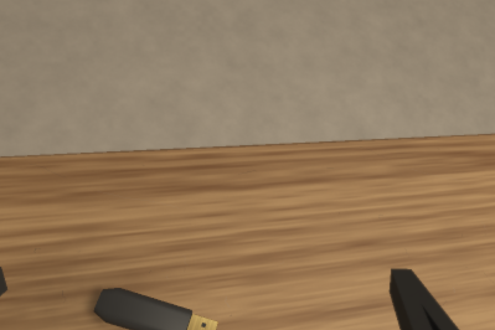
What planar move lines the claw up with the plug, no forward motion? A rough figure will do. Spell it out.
left by four centimetres / down by six centimetres
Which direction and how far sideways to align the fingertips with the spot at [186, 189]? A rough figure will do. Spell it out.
left by three centimetres
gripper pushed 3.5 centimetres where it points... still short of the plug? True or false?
true
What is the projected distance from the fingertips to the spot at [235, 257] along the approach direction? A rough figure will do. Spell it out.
eleven centimetres
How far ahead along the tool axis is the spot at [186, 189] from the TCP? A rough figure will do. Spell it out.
thirteen centimetres
